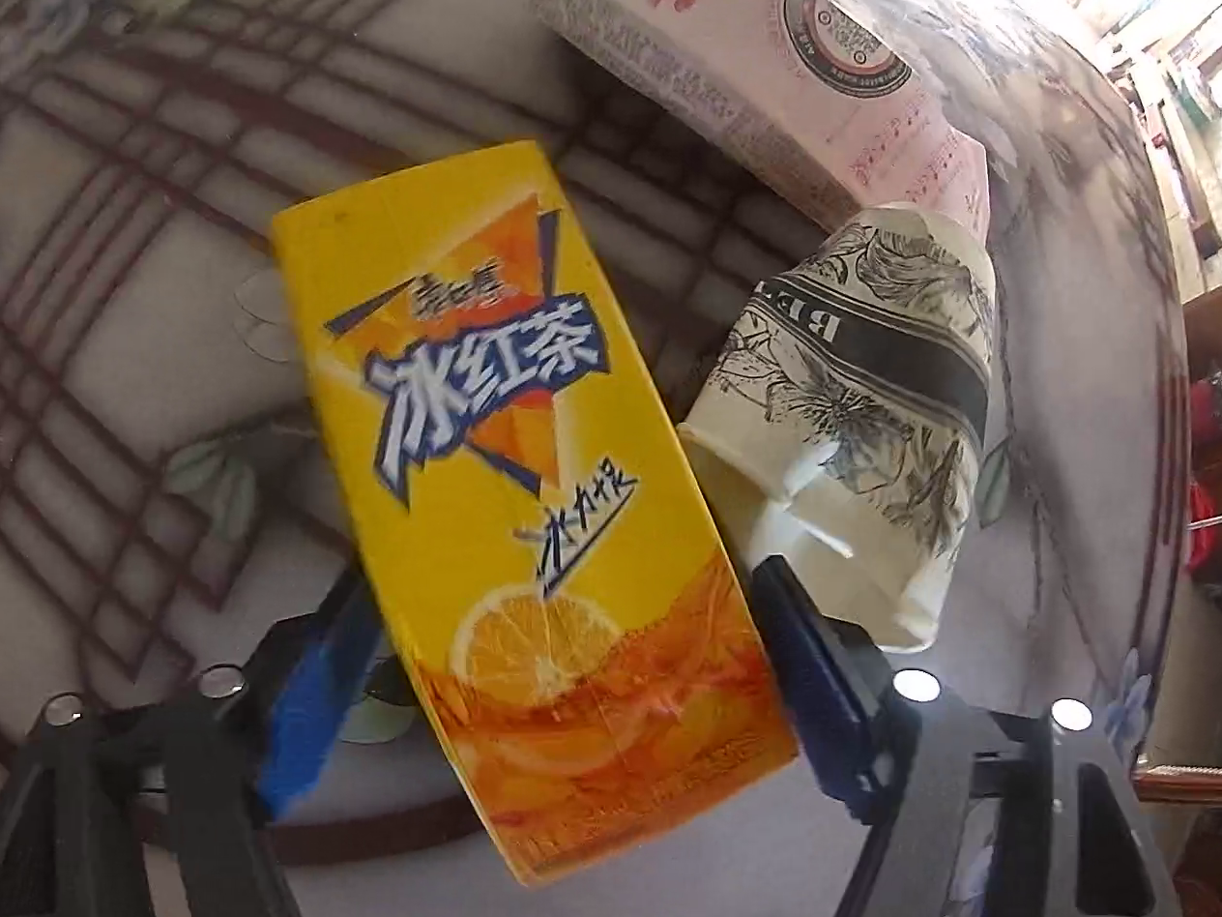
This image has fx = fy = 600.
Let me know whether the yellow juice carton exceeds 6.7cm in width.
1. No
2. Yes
1.
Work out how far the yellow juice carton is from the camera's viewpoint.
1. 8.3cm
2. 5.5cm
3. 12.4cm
1.
